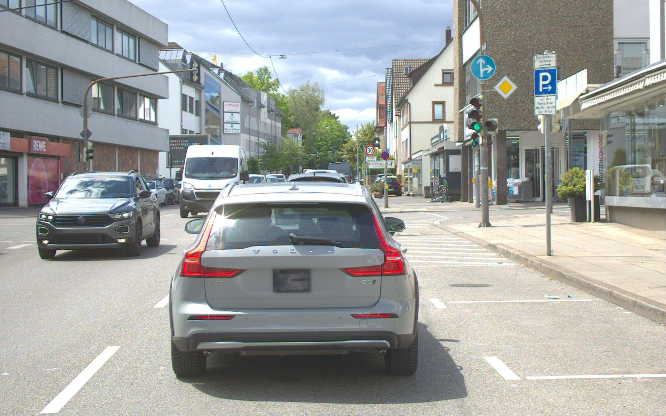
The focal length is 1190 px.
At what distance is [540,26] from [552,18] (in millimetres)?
550

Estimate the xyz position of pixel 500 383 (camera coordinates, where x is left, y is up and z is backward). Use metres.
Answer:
(-1.26, -1.33, -8.85)

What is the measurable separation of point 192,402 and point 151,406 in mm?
329

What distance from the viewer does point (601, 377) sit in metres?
9.15

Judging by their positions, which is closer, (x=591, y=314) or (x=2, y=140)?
(x=591, y=314)

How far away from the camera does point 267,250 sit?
8.52 meters

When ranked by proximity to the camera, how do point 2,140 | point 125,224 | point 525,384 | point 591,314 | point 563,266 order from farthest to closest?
1. point 2,140
2. point 125,224
3. point 563,266
4. point 591,314
5. point 525,384

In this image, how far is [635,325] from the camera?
1200 centimetres

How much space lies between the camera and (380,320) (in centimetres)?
807

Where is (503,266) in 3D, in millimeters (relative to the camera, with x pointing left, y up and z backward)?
(-2789, -1002, -19206)

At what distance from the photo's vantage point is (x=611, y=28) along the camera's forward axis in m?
45.5

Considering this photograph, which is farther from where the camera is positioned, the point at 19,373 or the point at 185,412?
the point at 19,373

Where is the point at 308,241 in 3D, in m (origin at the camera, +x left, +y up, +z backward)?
(0.19, -0.31, -9.75)

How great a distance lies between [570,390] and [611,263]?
9.58m

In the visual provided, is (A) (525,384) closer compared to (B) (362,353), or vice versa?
(B) (362,353)

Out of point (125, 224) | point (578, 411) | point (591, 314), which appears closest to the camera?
point (578, 411)

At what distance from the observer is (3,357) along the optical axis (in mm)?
10285

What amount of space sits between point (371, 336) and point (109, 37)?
6239 centimetres

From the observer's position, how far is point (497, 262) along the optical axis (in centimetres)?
1987

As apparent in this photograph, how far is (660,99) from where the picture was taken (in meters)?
23.6

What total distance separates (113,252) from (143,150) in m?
53.1

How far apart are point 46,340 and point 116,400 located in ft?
10.7

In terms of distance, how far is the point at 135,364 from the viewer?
32.1ft
